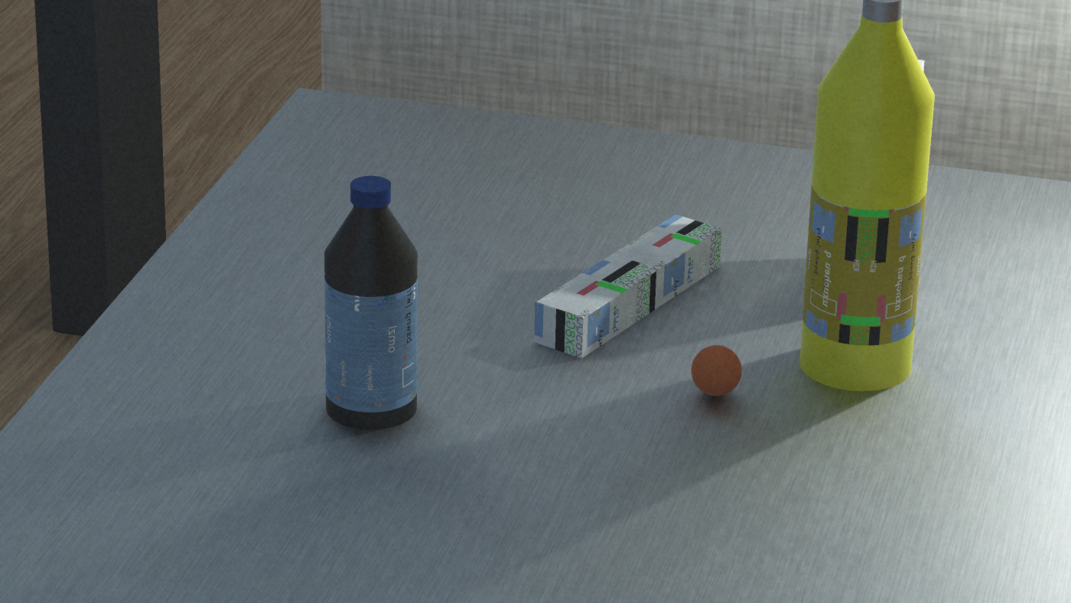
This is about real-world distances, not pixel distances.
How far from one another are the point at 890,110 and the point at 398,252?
38.0 centimetres

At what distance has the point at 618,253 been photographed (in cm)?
250.7

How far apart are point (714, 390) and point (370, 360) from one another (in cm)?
27.1

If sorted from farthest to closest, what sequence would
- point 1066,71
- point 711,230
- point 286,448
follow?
point 1066,71
point 711,230
point 286,448

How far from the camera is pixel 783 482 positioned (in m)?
2.250

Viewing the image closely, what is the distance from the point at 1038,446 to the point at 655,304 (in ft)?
1.164

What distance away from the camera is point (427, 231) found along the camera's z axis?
8.605ft

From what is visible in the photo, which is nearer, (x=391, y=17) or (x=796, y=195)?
(x=796, y=195)

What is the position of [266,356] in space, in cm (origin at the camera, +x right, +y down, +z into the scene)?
(-21.2, 4.3, 241.1)

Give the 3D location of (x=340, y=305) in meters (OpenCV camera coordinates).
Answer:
(-0.144, 0.003, 2.270)

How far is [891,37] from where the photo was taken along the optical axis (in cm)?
227.8

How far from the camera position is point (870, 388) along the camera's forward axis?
7.806 feet

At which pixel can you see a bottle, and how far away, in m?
(867, 208), 2.310 m

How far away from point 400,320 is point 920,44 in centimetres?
76.5

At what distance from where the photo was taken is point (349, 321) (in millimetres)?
2271

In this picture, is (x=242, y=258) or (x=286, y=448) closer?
(x=286, y=448)

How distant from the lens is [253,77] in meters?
5.017

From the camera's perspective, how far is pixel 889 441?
231.0cm
